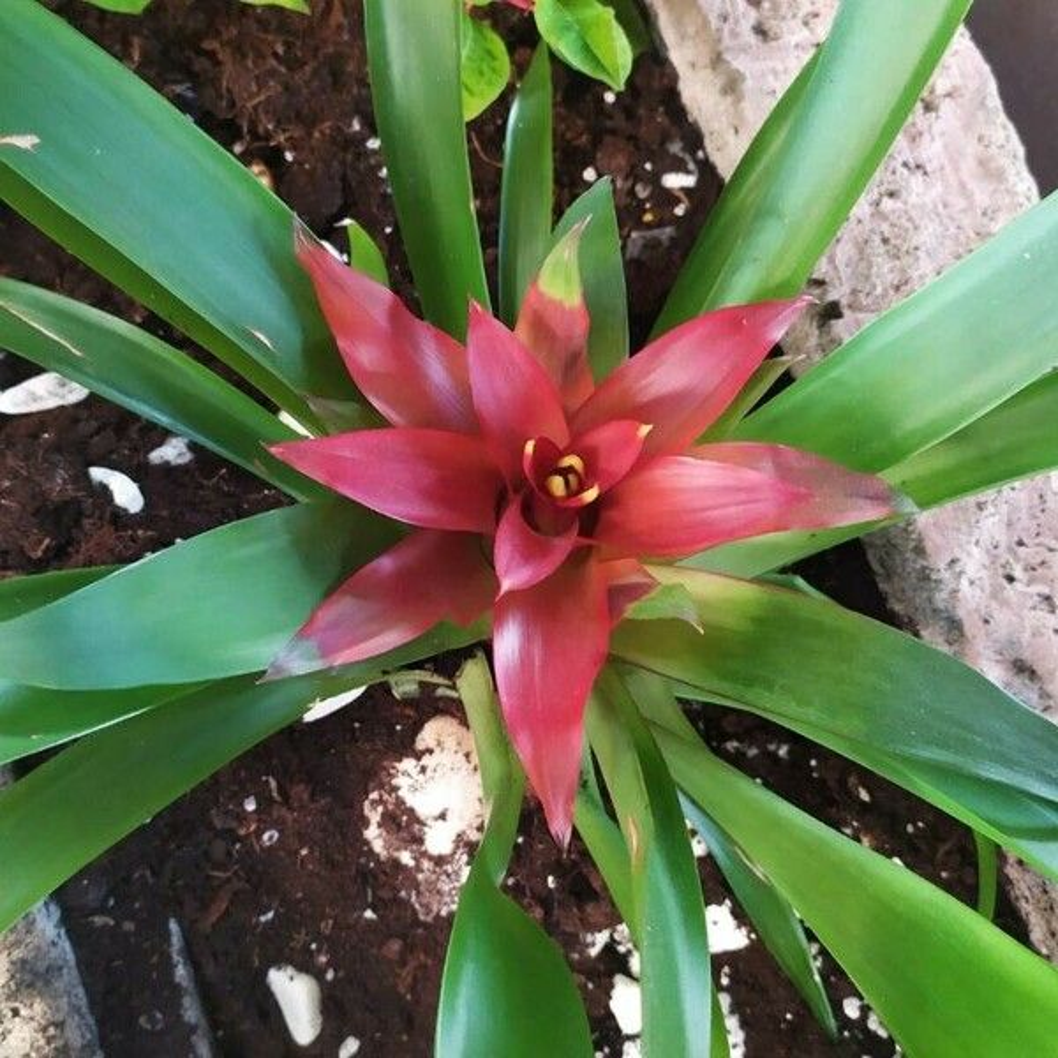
Relative to the camera, the long green leaf at x=739, y=864 sits at a depth of 20.0 inches.
The z-distance from the camera to the green leaf blade at x=524, y=189 is 19.4 inches.
The depth of the small white stone at x=297, y=1002 is 21.3 inches.
Relative to the camera, the plant rosette at x=543, y=485 sits at a depth of 16.1 inches.
